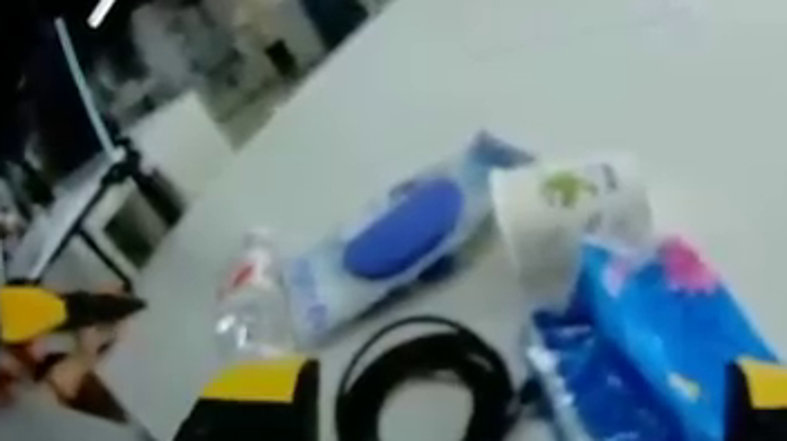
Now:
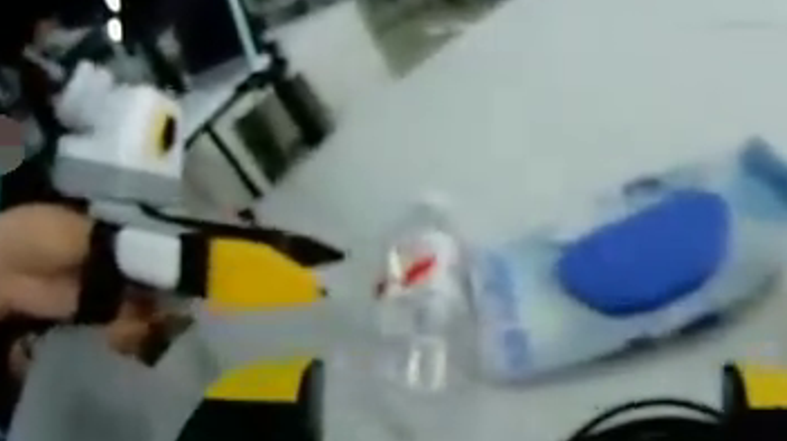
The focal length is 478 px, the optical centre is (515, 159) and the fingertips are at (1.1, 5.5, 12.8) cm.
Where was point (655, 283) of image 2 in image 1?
[405, 249]
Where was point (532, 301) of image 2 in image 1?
[326, 283]
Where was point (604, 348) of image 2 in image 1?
[371, 301]
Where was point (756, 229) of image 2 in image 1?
[478, 195]
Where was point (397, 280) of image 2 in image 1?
[228, 290]
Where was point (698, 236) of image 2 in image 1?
[434, 211]
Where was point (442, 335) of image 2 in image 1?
[262, 318]
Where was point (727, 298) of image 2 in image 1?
[452, 246]
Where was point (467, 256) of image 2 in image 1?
[280, 262]
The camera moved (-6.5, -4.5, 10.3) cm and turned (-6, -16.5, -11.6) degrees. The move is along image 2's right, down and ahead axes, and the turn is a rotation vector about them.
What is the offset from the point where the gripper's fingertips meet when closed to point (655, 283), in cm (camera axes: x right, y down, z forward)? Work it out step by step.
Same point in image 1: (405, 249)
Lens distortion: too large to triangulate
Estimated depth: about 24.7 cm
Right of the camera: about 7.7 cm
Down from the camera: about 6.8 cm
From the fingertips = (right, down, depth) - fingertips = (7.7, 6.8, 24.7) - (1.1, 5.5, 12.8) = (6.6, 1.3, 11.9) cm
Between the fingers? no
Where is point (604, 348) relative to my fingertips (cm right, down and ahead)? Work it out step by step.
Same point in image 1: (371, 301)
Lens distortion: small
Corrected for the turn = (371, 301) rotated by (6, 16.5, 11.6) degrees = (495, 227)
Disparity in y = 227 - 348 = -121 px
Pixels from centre = 227 - 159 = 68 px
Depth = (focal length * move down - pixels from centre * move ahead) / disparity = (478 * (-4.5) - 68 * 10.3) / (-121) = (-2151 - 700.4) / (-121) = -2851.4 / (-121) = 23.6 cm
Right of the camera: about 4.7 cm
Down from the camera: about 10.0 cm
From the fingertips = (right, down, depth) - fingertips = (4.7, 10.0, 23.6) - (1.1, 5.5, 12.8) = (3.6, 4.5, 10.8) cm
Between the fingers? no
